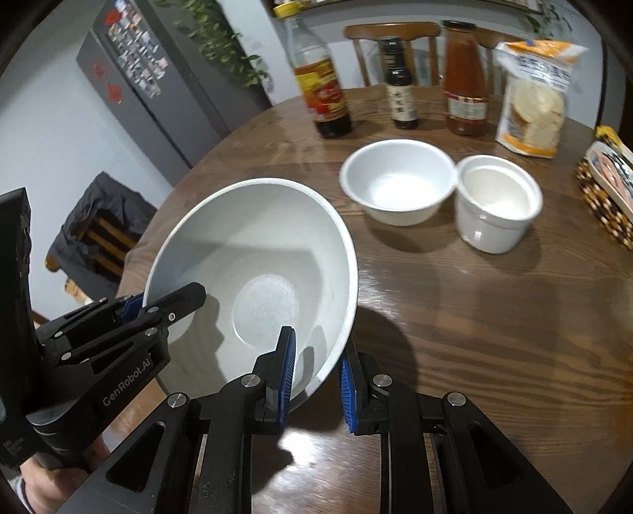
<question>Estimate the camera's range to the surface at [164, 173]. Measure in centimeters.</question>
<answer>155cm</answer>
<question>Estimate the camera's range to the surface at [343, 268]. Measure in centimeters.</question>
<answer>12cm</answer>
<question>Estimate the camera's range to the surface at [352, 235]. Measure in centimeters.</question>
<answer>26cm</answer>
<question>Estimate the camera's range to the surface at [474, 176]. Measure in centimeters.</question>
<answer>19cm</answer>
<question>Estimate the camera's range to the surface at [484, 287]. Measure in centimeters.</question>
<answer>18cm</answer>
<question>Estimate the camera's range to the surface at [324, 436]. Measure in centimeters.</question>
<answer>16cm</answer>
